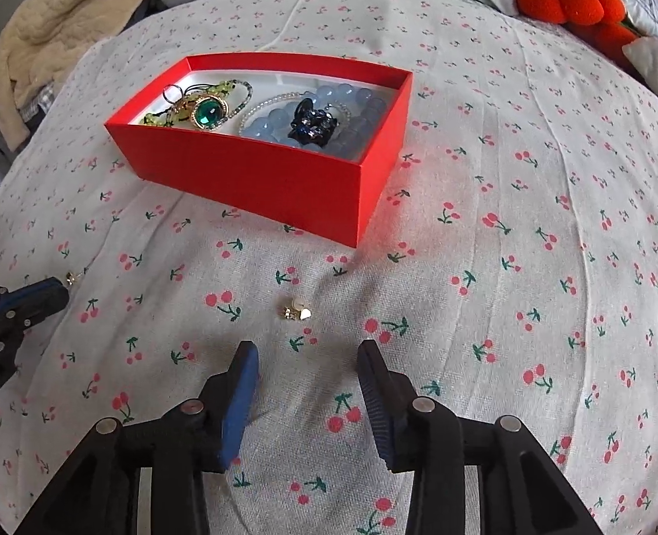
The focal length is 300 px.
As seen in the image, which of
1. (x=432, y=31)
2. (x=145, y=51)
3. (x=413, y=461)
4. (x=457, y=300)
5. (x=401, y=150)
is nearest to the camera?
(x=413, y=461)

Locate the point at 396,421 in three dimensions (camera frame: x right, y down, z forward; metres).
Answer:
(0.019, 0.042, 0.073)

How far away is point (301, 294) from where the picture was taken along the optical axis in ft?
0.454

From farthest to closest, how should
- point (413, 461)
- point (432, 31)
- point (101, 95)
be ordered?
point (101, 95) > point (432, 31) > point (413, 461)

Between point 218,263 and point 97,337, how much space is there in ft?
0.284

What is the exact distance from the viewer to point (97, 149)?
0.679 ft

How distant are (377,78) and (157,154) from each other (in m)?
0.138

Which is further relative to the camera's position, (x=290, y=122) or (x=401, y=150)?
(x=401, y=150)

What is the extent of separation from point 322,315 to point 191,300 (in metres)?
0.067

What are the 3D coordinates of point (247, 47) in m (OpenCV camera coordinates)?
(-0.091, -0.261, 0.274)

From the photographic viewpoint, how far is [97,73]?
37.3 centimetres

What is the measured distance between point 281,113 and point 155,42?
0.429 metres

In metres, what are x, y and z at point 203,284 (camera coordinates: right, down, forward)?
(-0.064, 0.009, 0.143)

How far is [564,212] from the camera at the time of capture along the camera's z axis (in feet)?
0.483

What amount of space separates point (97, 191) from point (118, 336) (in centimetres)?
13.1

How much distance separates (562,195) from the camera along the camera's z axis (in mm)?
154

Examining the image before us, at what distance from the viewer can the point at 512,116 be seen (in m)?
0.190

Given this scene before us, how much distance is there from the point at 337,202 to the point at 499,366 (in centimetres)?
10.1

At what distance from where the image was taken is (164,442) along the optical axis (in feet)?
0.189

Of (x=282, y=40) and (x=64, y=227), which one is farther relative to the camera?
(x=282, y=40)

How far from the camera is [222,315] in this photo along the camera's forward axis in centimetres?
13.6

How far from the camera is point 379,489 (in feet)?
0.294
